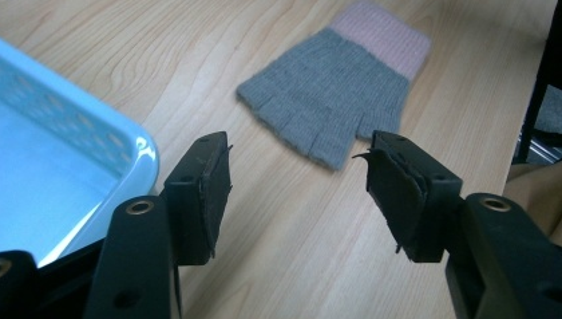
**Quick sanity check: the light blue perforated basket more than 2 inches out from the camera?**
Yes

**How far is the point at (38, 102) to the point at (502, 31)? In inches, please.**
15.6 inches

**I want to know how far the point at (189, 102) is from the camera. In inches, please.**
8.0 inches

